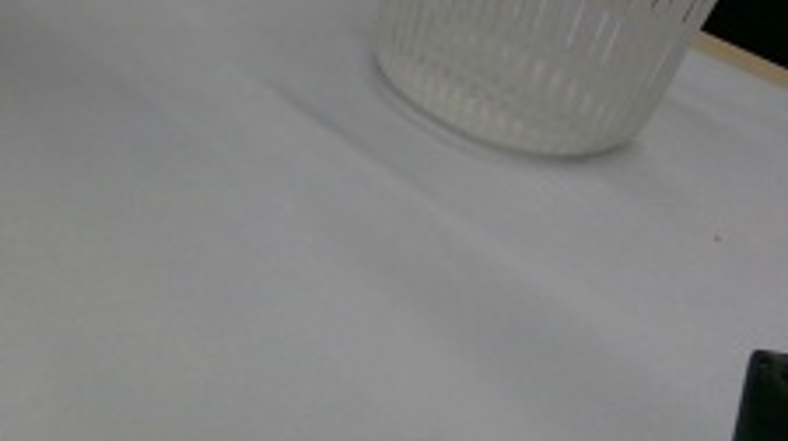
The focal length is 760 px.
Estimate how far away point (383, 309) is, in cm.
23.0
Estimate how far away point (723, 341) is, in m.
0.238
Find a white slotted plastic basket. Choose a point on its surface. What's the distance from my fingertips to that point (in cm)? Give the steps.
Where the fingertips would meet: at (356, 372), depth ≈ 11.2 cm
White slotted plastic basket: at (548, 5), depth ≈ 26.5 cm
Forward = object depth - fingertip depth = 26.5 - 11.2 = 15.3 cm
Right of the fingertips ≈ 7.9 cm
Down from the fingertips ≈ -11.9 cm
Distance = √(forward² + right² + down²) = √(15.3² + 7.9² + (-11.9)²) = 20.9 cm
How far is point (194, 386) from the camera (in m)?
0.199
